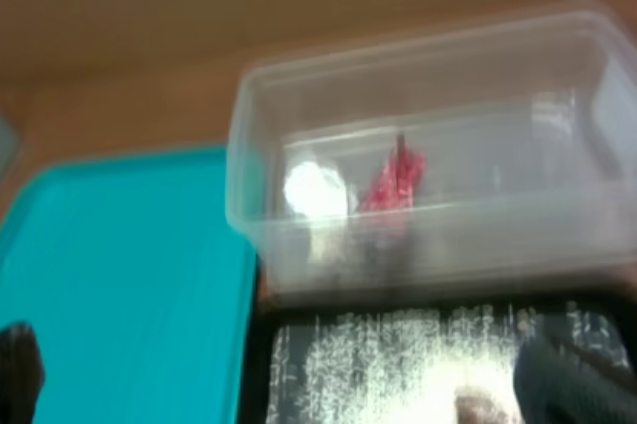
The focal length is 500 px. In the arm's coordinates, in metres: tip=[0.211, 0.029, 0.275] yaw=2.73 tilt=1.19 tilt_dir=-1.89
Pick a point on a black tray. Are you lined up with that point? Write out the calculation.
Black tray: pixel (614, 302)
Spot straight below the gripper: below the image
Offset right in the image ≈ 0.179 m
Offset up in the image ≈ 0.132 m
Image right, in the arm's axes = (cos(yaw), sin(yaw)) = (cos(2.73), sin(2.73)) = (-0.916, 0.400)
Image up, in the arm's axes = (-sin(yaw), cos(yaw)) = (-0.400, -0.916)
Move = offset right · image right + offset up · image up = 0.179 · (-0.916, 0.400) + 0.132 · (-0.400, -0.916) = (-0.217, -0.049) m
Target = tip + move = (0.211, 0.029) + (-0.217, -0.049) = (-0.006, -0.020) m
Distance to move = √((-0.217)² + (-0.049)²) = 0.222 m
Lined up (within 0.02 m)? 0.222 ≥ 0.02, so no
